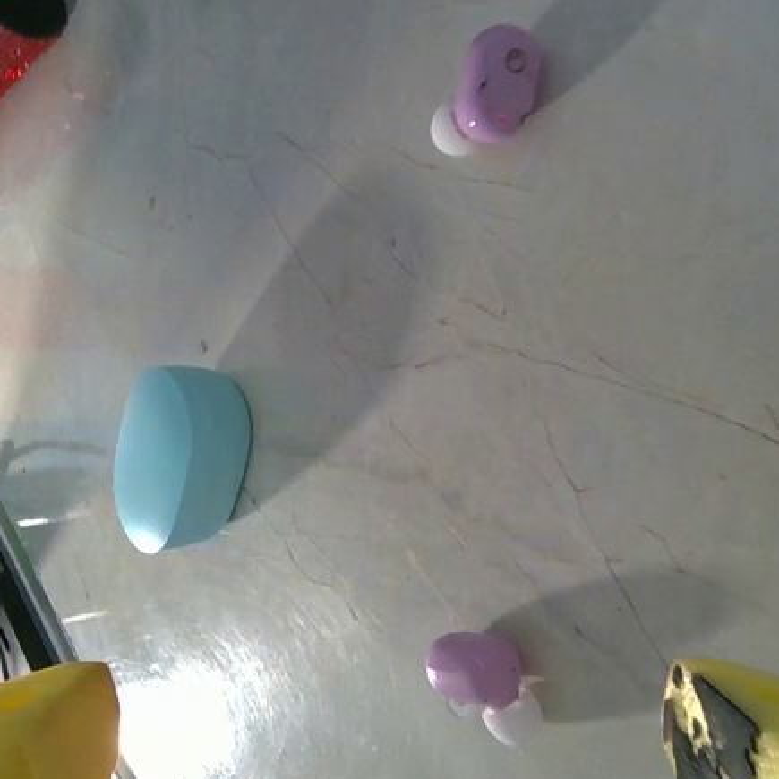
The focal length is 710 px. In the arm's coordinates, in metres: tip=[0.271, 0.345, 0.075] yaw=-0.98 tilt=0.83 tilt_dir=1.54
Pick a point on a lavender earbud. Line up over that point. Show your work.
Lavender earbud: pixel (486, 677)
Going straight down, the gripper lands at: (600, 603)
Offset right in the image ≈ -0.021 m
Offset up in the image ≈ -0.017 m
Image right, in the arm's axes = (cos(yaw), sin(yaw)) = (cos(-0.98), sin(-0.98)) = (0.557, -0.830)
Image up, in the arm's axes = (-sin(yaw), cos(yaw)) = (0.830, 0.557)
Move = offset right × image right + offset up × image up = -0.021 × (0.557, -0.830) + (-0.017) × (0.830, 0.557) = (-0.026, 0.008) m
Goal = tip + move = (0.271, 0.345) + (-0.026, 0.008) = (0.245, 0.353) m
Length of the move = √((-0.026)² + 0.008²) = 0.027 m
Already lined up (within 0.02 m)? 0.027 ≥ 0.02, so no
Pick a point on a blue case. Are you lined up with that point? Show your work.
Blue case: pixel (181, 457)
Going straight down, the gripper lands at: (600, 603)
Offset right in the image ≈ -0.116 m
Offset up in the image ≈ 0.027 m
Image right, in the arm's axes = (cos(yaw), sin(yaw)) = (cos(-0.98), sin(-0.98)) = (0.557, -0.830)
Image up, in the arm's axes = (-sin(yaw), cos(yaw)) = (0.830, 0.557)
Move = offset right × image right + offset up × image up = -0.116 × (0.557, -0.830) + 0.027 × (0.830, 0.557) = (-0.042, 0.111) m
Goal = tip + move = (0.271, 0.345) + (-0.042, 0.111) = (0.229, 0.456) m
Length of the move = √((-0.042)² + 0.111²) = 0.119 m
Lined up (within 0.02 m)? 0.119 ≥ 0.02, so no
